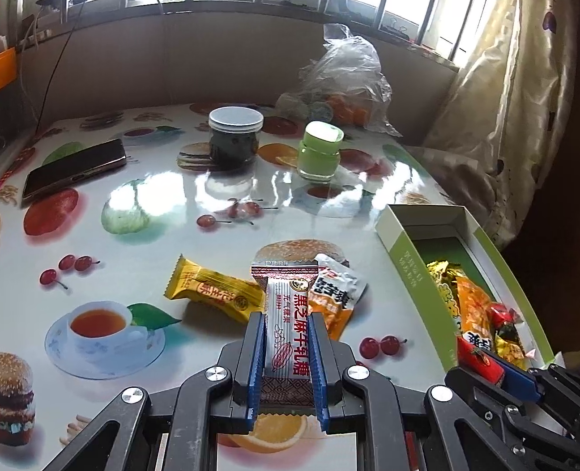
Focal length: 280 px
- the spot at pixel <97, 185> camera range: 275 mm
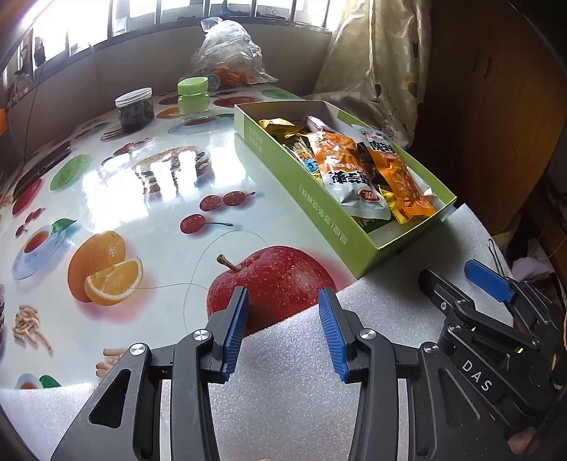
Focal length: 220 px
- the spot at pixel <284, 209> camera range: 178 mm
